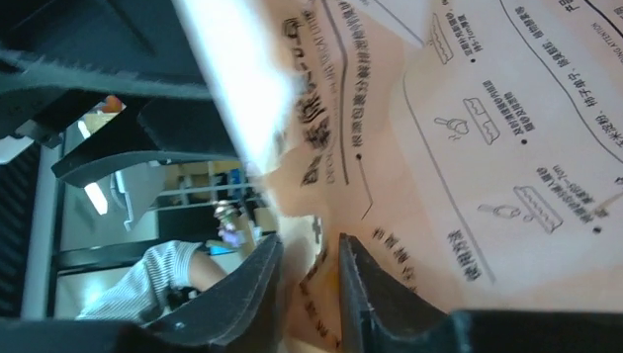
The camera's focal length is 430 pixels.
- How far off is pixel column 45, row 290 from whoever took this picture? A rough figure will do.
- The camera is 12 ft from pixel column 45, row 290.
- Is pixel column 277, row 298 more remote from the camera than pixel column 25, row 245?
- No
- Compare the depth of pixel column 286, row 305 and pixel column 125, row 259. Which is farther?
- Pixel column 125, row 259.
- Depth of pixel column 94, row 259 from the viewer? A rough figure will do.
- Roughly 13 ft from the viewpoint.
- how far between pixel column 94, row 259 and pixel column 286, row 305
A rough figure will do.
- 14 ft
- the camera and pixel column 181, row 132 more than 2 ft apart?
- No
